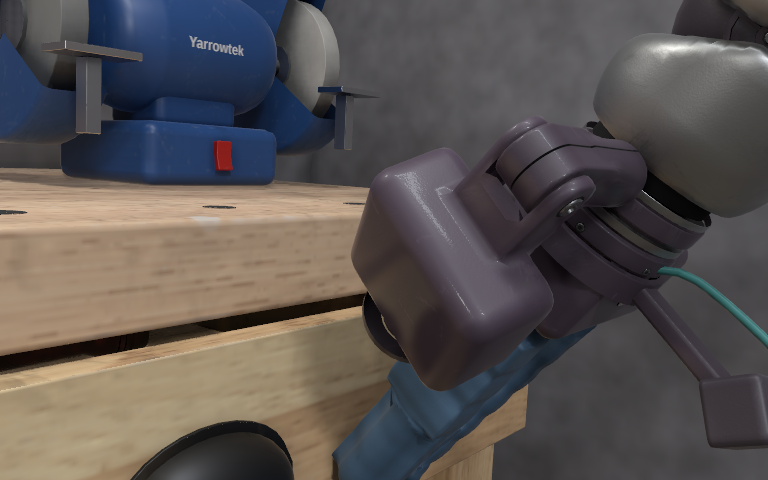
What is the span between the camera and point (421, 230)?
0.757ft

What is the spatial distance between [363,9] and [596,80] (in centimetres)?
42.3

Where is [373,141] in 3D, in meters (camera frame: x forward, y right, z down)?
(1.194, -0.017, -0.160)

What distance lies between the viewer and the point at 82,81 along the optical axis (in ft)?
1.735

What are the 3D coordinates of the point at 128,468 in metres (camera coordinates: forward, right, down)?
(0.297, -0.103, 0.092)

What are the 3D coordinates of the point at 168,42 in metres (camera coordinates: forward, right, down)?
(0.619, -0.182, -0.166)

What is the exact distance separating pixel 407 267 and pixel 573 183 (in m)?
0.060

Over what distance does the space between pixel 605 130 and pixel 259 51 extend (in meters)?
0.483

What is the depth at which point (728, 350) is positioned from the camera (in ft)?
2.867

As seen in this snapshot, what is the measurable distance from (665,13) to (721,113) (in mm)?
737

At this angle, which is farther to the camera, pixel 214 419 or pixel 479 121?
pixel 479 121

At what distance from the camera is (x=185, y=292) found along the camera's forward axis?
340 mm

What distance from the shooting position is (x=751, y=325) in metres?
0.260

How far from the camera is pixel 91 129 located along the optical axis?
53.2 cm

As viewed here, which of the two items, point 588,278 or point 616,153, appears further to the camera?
point 588,278

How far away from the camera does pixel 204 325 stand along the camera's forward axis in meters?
0.802

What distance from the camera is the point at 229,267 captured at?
359 millimetres

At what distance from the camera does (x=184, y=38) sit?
0.630 m

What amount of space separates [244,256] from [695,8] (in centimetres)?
22.7

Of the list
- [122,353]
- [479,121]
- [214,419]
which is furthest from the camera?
[479,121]

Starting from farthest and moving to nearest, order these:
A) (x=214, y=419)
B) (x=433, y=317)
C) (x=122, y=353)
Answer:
(x=214, y=419)
(x=122, y=353)
(x=433, y=317)

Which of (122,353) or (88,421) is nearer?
(88,421)
